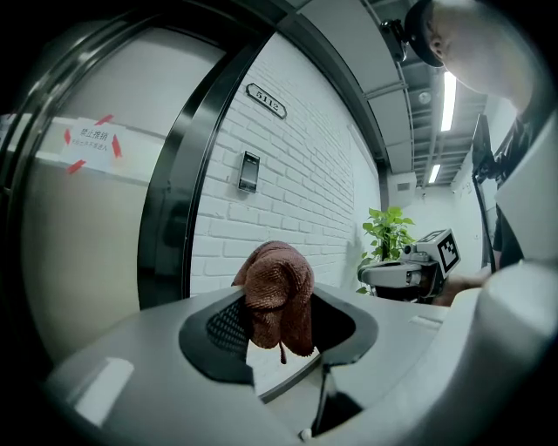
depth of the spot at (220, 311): 0.06 m
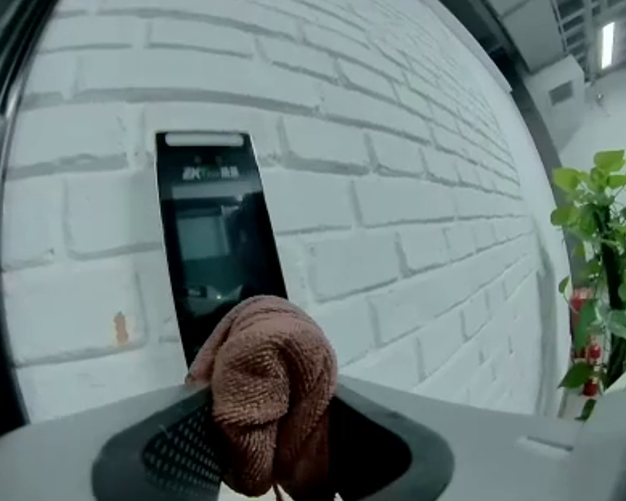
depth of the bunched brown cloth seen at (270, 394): 0.08 m
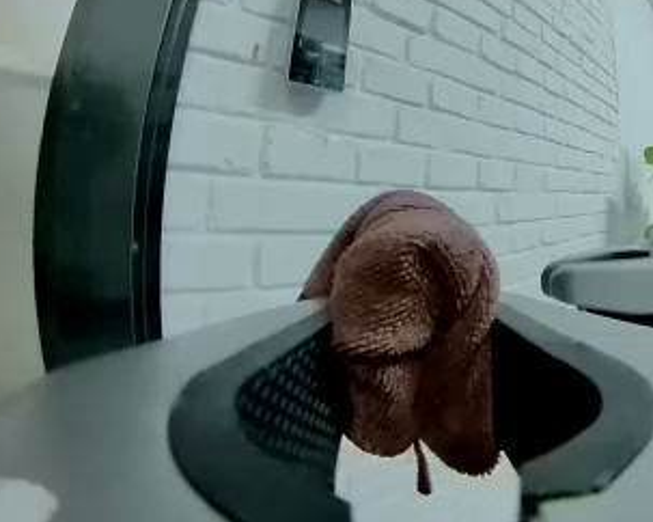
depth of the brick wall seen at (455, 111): 0.47 m
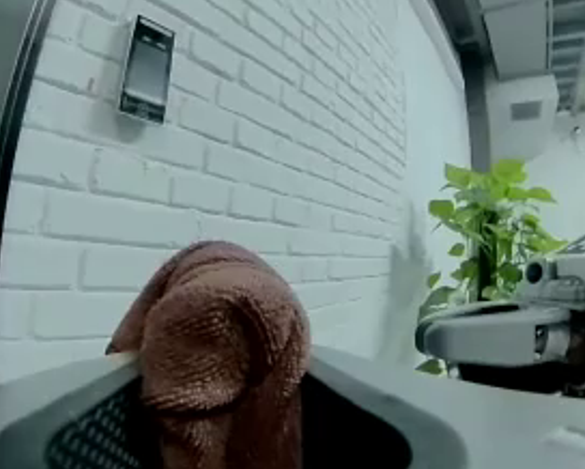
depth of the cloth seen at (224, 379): 0.09 m
